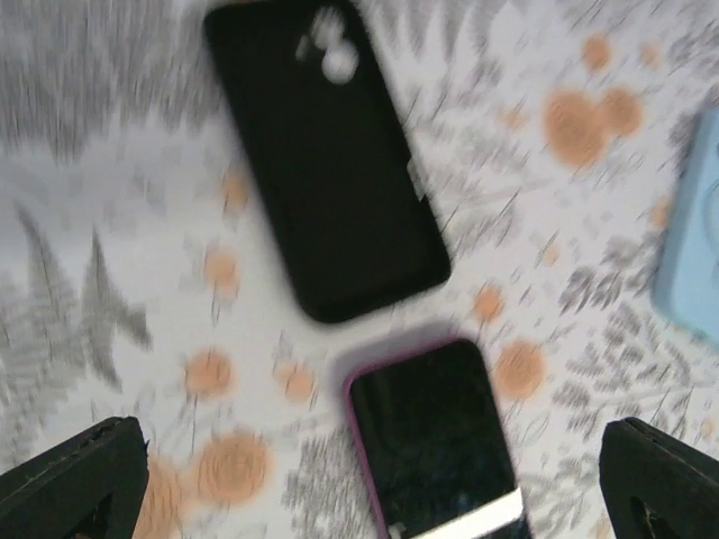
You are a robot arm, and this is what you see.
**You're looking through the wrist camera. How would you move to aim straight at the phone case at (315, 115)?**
0.027 meters to the left and 0.041 meters up, then it's aligned.

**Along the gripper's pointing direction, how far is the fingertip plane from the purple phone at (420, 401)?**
The purple phone at (420, 401): 0.103 meters.

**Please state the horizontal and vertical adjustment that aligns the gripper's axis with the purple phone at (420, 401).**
Aligning the claw with the purple phone at (420, 401) in the gripper's own frame takes 0.022 meters to the right and 0.077 meters down.

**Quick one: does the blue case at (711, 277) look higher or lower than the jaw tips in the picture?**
In the picture, the blue case at (711, 277) appears higher than the jaw tips.

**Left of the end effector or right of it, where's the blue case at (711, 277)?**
I'd say right.

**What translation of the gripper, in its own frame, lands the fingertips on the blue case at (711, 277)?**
In the end effector's own frame, reaching the blue case at (711, 277) takes a move of 0.203 meters to the right, 0.055 meters down and 0.190 meters forward.

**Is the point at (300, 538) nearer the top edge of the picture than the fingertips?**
No.

